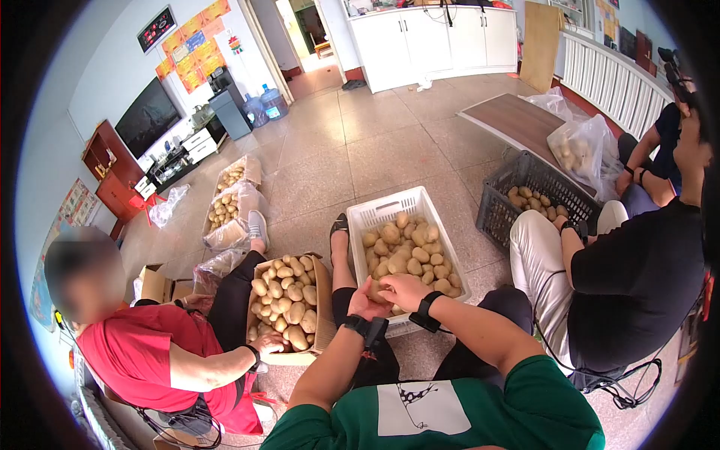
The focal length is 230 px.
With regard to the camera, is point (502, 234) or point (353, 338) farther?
point (502, 234)

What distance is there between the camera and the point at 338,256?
96.1 cm

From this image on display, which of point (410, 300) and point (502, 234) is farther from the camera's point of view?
point (502, 234)

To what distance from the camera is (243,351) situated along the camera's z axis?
537 millimetres

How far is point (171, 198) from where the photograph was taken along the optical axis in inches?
90.80

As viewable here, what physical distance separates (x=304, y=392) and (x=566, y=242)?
0.724 meters

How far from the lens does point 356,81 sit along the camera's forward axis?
2.881 m

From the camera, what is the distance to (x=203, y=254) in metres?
1.532

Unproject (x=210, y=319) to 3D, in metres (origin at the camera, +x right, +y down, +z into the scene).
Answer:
(-0.581, 0.371, 0.649)

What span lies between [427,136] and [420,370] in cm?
153.6

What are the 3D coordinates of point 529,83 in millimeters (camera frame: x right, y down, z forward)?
(2305, -1937, 2267)

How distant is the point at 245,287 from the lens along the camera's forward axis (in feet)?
2.615

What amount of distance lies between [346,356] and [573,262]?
1.751 ft

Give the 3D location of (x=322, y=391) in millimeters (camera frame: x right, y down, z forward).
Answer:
(-86, 329, 344)

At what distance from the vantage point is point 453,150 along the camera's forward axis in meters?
1.452

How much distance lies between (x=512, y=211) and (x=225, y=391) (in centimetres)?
116.1

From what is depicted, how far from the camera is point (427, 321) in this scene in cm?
44.1

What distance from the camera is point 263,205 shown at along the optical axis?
4.853 ft

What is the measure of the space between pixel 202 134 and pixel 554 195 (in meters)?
3.987

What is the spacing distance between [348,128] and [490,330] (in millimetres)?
2047
